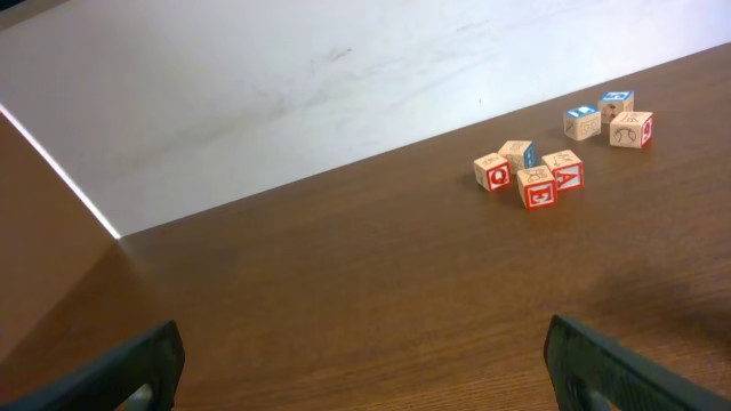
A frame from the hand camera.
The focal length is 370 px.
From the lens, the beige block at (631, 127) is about 0.395 m away.
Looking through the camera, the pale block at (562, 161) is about 0.378 m away.
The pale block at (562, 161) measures 0.030 m across.
